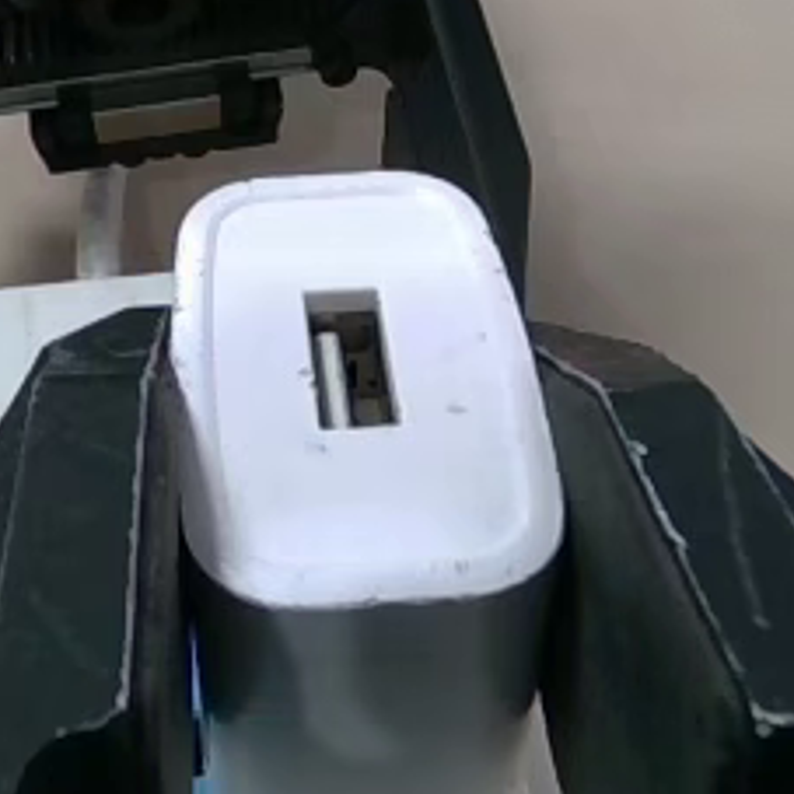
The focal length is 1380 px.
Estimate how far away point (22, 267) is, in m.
0.20
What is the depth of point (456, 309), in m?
0.09
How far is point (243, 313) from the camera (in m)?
0.09
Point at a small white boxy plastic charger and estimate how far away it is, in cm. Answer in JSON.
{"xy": [376, 515], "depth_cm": 7.6}
